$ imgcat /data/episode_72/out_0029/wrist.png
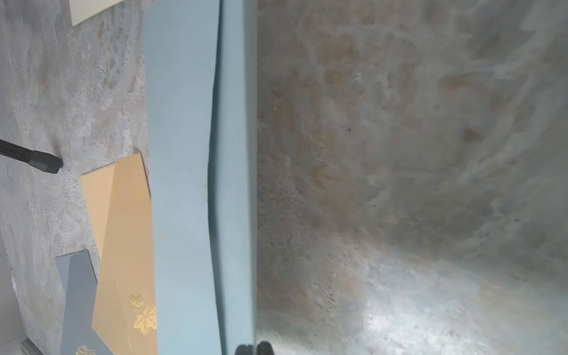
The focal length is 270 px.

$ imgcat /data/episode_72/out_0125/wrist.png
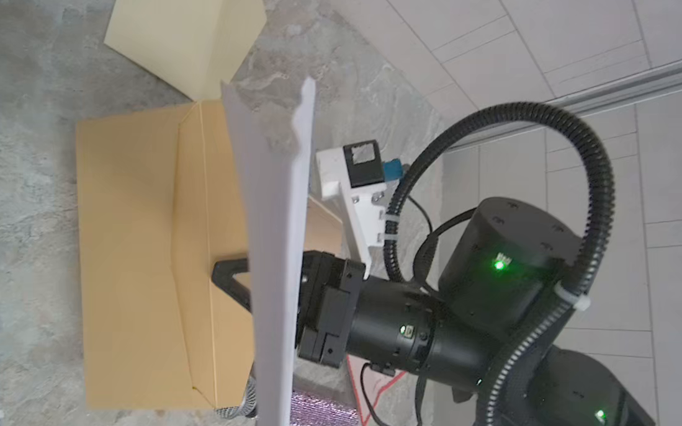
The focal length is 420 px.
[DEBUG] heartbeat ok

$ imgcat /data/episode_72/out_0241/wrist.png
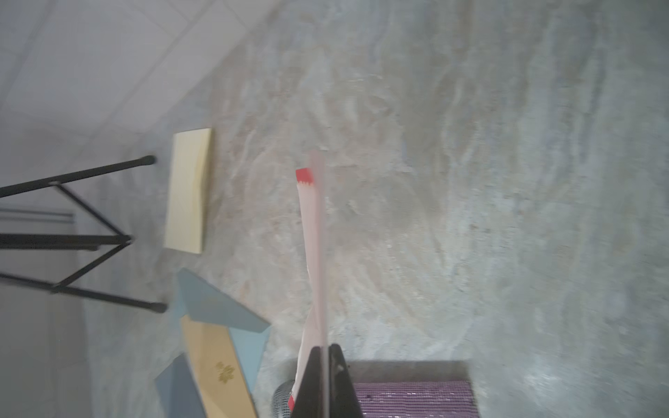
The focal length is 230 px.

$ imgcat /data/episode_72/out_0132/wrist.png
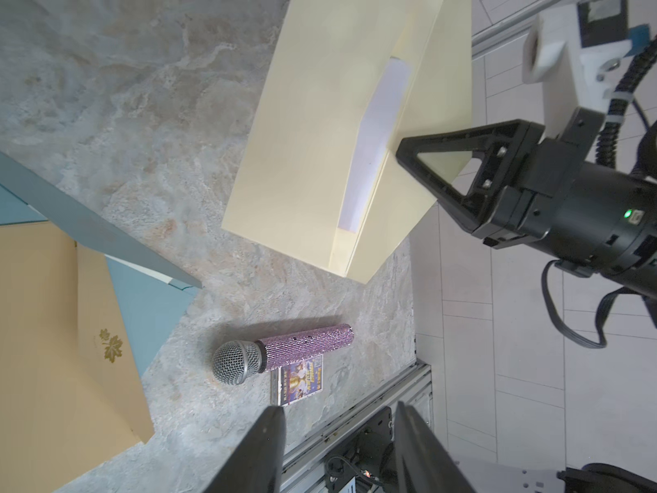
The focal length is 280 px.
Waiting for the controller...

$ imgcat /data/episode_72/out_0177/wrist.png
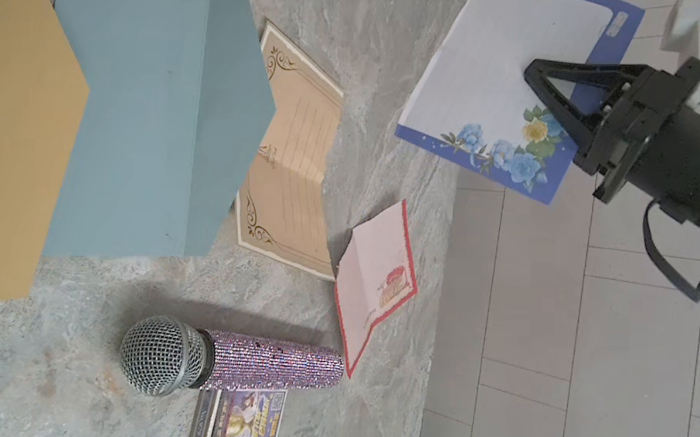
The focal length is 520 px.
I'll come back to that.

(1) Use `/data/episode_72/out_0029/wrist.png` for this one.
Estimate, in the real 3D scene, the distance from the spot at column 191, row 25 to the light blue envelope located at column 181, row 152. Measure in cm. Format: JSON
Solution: {"answer_cm": 4.9}
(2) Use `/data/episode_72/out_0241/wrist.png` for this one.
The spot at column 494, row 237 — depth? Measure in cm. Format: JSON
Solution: {"answer_cm": 24.5}
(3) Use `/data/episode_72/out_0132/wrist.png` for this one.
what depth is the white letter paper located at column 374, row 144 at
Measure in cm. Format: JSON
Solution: {"answer_cm": 22.3}
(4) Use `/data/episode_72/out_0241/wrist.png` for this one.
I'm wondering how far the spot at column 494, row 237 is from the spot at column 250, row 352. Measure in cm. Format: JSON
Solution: {"answer_cm": 37.0}
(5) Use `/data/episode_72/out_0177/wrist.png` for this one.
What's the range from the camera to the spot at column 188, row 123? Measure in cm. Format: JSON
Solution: {"answer_cm": 37.3}
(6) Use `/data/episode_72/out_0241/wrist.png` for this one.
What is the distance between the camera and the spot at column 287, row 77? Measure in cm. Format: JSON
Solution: {"answer_cm": 37.7}
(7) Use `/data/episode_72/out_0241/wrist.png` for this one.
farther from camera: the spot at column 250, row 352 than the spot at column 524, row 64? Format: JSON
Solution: {"answer": true}
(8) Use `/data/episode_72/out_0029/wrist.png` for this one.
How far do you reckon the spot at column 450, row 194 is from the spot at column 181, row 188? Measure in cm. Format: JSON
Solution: {"answer_cm": 11.1}
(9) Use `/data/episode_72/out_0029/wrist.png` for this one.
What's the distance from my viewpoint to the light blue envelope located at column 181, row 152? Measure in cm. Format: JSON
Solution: {"answer_cm": 12.4}
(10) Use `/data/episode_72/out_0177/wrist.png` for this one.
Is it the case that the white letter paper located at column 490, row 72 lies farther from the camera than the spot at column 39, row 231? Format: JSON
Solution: {"answer": true}
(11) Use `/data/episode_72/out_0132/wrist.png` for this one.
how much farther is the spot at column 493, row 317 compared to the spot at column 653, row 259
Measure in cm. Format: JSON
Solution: {"answer_cm": 46.9}
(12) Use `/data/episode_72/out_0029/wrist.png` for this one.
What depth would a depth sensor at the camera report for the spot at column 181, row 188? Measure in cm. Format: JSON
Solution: {"answer_cm": 12.5}
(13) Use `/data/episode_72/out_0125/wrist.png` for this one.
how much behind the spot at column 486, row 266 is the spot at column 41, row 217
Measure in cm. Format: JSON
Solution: {"answer_cm": 4.5}
